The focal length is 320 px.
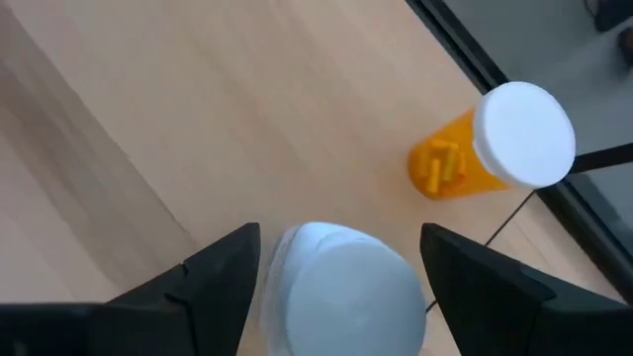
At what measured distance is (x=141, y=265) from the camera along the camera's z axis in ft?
0.621

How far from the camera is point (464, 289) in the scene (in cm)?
8.1

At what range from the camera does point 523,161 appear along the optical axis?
0.416 feet

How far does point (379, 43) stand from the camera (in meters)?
0.202

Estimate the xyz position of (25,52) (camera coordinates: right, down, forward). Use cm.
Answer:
(-18.0, -7.9, 19.9)

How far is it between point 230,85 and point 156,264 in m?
0.114

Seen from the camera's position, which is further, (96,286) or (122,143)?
(96,286)

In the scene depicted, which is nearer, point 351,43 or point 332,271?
point 332,271

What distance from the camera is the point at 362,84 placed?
0.194 metres

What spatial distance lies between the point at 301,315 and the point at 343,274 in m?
0.015

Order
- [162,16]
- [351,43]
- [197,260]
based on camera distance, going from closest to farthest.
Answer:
[197,260] < [162,16] < [351,43]

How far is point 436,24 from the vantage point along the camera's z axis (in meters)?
0.219

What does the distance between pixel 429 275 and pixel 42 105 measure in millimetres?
236

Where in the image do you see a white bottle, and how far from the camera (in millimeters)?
(341, 287), 85 millimeters

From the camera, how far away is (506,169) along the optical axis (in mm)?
126

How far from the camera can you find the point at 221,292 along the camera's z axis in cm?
7.2

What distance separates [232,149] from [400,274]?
11.4 cm

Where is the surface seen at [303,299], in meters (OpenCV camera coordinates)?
(-0.003, 0.031, 0.083)
